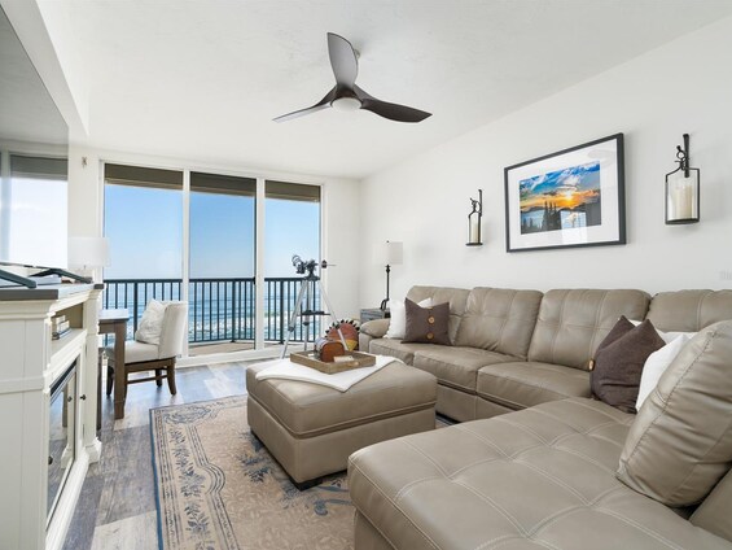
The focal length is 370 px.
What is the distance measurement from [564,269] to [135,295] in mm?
4785

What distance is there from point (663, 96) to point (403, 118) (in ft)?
5.25

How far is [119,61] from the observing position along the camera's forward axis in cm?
234

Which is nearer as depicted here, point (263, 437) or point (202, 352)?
point (263, 437)

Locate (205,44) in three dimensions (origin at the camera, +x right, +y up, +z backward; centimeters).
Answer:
(-98, 139, -221)

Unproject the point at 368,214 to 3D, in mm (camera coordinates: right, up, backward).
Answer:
(25, 871, -5377)

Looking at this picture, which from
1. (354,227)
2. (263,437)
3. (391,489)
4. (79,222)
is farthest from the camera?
(354,227)

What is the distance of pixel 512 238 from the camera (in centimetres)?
333

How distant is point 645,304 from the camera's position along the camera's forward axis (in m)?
2.29

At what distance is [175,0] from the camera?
185 cm

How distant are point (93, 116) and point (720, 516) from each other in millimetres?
4329

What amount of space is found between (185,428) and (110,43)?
8.19ft

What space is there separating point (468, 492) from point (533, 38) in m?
2.44

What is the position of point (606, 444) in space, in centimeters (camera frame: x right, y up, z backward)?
(86, -61, -137)

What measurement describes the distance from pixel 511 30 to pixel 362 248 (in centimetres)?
361

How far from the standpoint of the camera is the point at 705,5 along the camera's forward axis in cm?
204

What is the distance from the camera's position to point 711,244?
2.20 m

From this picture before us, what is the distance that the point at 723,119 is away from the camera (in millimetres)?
2146

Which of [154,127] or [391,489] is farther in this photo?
[154,127]

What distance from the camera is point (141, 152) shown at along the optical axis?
4.11 m

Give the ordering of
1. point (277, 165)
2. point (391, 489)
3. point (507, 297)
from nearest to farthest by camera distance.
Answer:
1. point (391, 489)
2. point (507, 297)
3. point (277, 165)

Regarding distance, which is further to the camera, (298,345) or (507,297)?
(298,345)

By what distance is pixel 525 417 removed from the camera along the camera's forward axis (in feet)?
5.27
